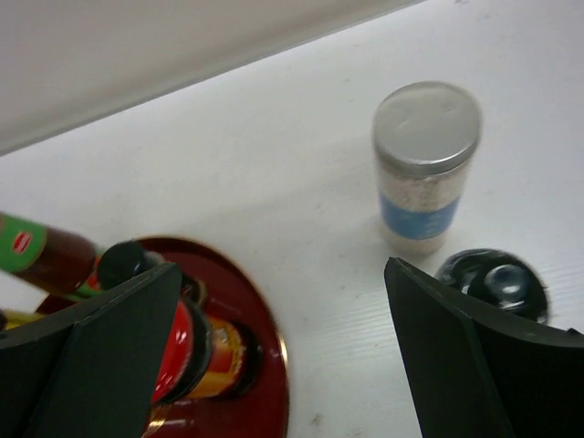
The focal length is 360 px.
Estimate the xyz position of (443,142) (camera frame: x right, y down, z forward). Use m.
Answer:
(0.080, -0.042, 0.191)

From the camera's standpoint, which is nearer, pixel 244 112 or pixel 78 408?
pixel 78 408

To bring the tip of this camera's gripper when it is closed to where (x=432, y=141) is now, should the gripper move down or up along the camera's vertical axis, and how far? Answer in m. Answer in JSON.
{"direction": "up", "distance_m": 0.063}

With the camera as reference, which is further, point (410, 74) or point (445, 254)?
point (410, 74)

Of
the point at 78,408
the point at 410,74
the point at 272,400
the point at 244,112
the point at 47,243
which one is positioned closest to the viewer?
the point at 78,408

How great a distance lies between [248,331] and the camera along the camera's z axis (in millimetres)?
308

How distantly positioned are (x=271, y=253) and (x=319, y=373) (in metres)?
0.12

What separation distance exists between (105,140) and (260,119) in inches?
9.07

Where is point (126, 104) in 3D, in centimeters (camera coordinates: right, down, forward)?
(-24.6, -17.3, 52.4)

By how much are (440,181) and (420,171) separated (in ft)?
0.06

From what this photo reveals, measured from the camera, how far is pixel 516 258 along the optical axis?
0.19 metres

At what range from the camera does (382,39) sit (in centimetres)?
43.7

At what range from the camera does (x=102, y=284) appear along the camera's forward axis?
10.25 inches

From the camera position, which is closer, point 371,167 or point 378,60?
point 371,167

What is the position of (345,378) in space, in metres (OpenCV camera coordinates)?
(0.042, 0.128, 0.293)

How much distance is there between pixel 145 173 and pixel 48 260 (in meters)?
0.20

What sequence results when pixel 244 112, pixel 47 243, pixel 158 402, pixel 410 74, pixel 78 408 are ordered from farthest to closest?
pixel 244 112
pixel 410 74
pixel 47 243
pixel 158 402
pixel 78 408

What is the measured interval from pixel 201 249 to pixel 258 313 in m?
0.09

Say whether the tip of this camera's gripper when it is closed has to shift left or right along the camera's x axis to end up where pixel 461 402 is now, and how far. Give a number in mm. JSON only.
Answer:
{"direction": "right", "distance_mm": 44}

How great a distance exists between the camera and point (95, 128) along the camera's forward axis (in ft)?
1.68

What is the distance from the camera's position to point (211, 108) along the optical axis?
1.525ft

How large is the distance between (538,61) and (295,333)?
1.212 ft

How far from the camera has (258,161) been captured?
409 mm

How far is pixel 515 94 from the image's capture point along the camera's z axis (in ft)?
1.18

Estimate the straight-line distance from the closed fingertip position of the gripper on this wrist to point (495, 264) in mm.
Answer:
116

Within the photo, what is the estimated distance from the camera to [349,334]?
1.004 feet

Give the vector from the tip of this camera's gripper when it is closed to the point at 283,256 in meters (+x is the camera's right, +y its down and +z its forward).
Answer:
(-0.005, 0.015, 0.203)
